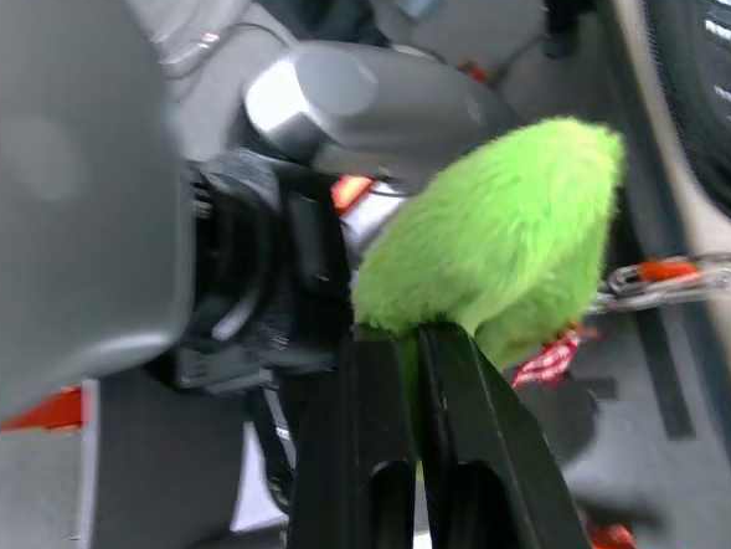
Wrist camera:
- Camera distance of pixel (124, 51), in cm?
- 11.4 cm
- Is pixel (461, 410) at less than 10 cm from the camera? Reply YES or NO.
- YES
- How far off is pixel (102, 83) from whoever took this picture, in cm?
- 10.9 cm
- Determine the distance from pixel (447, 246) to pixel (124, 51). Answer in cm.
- 9.2 cm
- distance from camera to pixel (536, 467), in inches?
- 2.4 in
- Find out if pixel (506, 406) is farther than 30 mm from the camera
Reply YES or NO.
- YES
